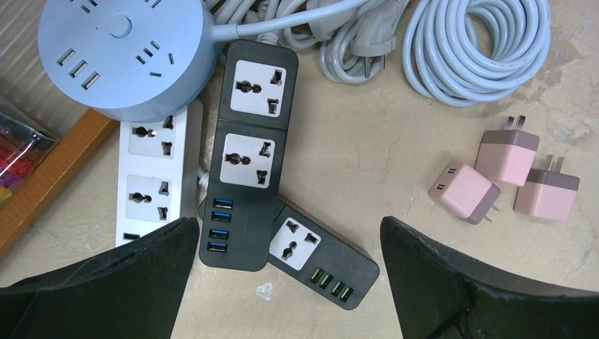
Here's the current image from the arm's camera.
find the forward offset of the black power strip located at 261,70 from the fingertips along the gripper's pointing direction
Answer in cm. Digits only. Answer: 10.8
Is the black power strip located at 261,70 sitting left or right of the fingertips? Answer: left
